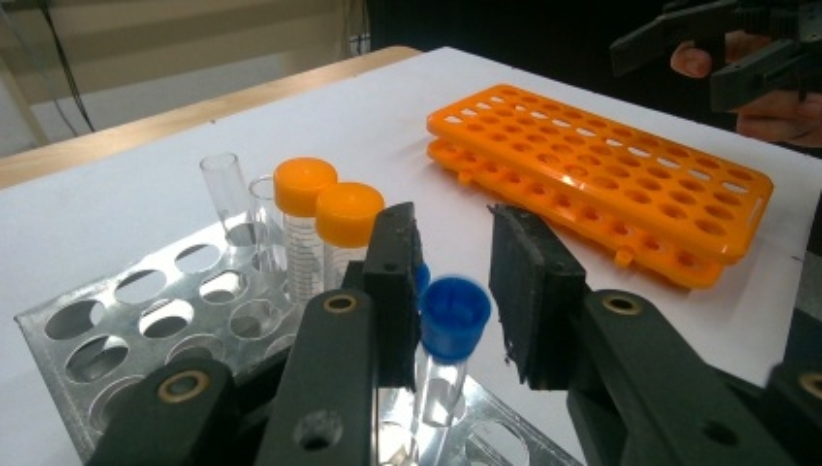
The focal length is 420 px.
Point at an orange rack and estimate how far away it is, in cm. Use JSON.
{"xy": [665, 202], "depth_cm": 27.3}
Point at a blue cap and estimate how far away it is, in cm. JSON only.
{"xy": [454, 303], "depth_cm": 9.4}
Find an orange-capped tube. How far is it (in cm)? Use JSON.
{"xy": [349, 200], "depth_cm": 12.5}
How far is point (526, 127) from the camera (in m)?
0.351
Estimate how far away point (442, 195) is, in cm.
35.3
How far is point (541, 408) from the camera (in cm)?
21.2
